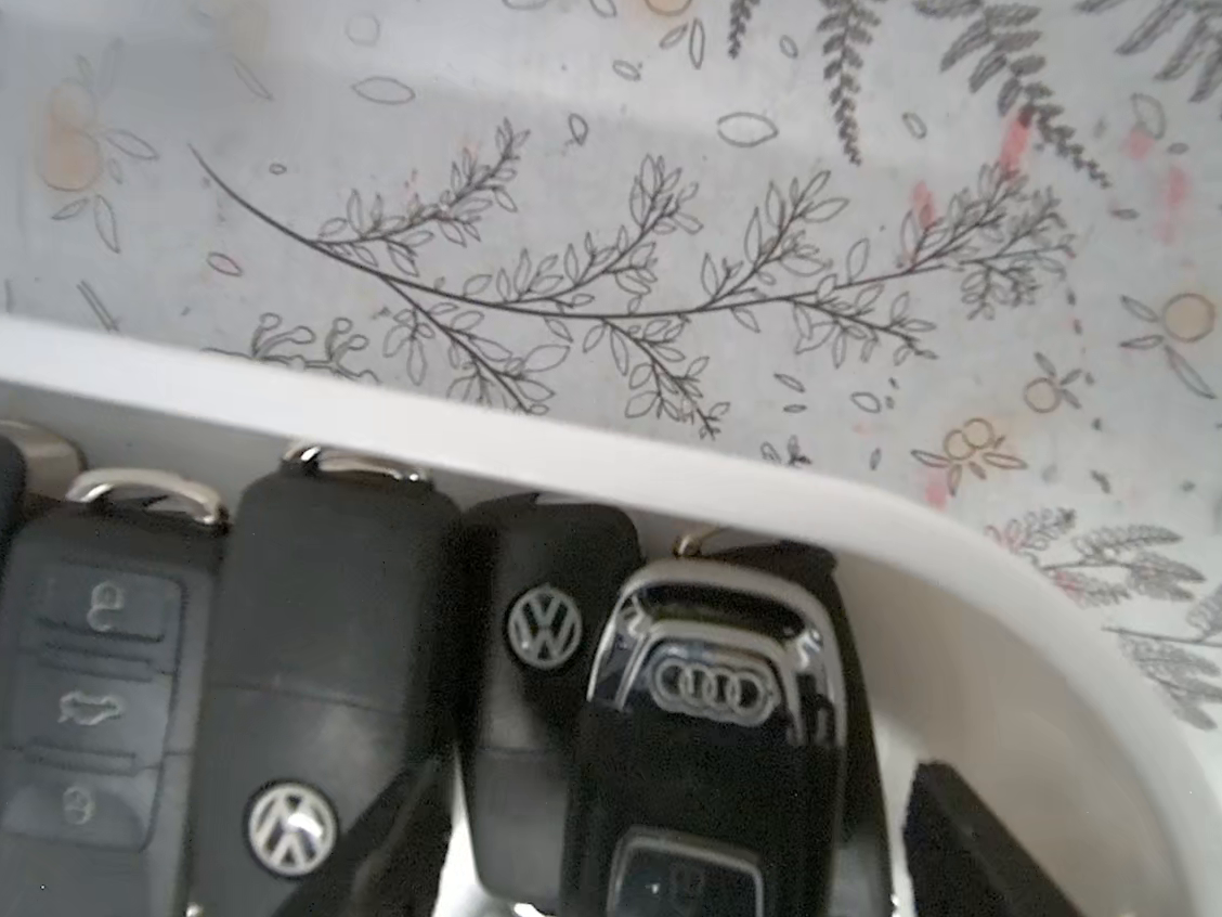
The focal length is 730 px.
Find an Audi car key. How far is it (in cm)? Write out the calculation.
Location: (717, 718)
Edges: (571, 793), (838, 816)
Size in the image = sqrt((838 - 571)^2 + (816 - 793)^2) = 268 px
Actual size: about 3.8 cm
Distance from the camera = focal length * actual size / size in the image = 730 * 3.8 / 268 = 10.4 cm
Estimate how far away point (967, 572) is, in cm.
6.6
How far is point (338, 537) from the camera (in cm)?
10.2
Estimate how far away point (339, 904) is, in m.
0.070
